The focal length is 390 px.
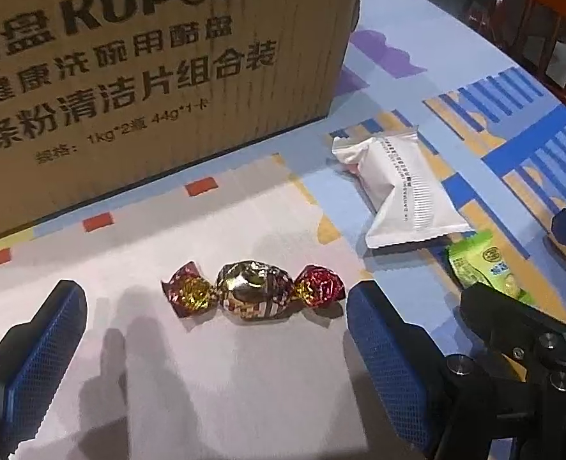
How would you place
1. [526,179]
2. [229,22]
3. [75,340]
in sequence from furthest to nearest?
1. [526,179]
2. [229,22]
3. [75,340]

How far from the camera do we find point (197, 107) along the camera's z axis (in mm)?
151

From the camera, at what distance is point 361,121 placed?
0.218 metres

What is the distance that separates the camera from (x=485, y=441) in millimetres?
60

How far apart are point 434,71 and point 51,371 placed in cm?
29.4

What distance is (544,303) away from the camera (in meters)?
0.166

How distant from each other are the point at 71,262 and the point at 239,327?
0.242 feet

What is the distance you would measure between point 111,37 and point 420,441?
13.8cm

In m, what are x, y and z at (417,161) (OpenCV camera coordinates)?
(0.060, -0.028, 0.164)

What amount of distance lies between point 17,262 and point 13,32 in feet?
0.327

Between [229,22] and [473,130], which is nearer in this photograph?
[229,22]

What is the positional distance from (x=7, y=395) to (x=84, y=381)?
66 millimetres

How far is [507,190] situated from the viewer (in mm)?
205

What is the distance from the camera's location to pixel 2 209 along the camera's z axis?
130 millimetres

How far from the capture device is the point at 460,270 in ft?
0.530

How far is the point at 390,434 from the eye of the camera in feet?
0.419

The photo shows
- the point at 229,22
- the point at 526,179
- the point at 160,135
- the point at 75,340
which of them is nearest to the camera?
the point at 75,340

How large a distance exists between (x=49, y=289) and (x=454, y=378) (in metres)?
0.144

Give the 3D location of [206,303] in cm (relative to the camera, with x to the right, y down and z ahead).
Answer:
(-2.7, 2.6, 13.8)

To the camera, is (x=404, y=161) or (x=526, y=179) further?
(x=526, y=179)

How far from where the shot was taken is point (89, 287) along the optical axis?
0.142m

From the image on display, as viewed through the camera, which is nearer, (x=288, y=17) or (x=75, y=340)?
(x=75, y=340)

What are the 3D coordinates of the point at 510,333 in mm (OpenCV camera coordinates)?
(82, 38, 120)
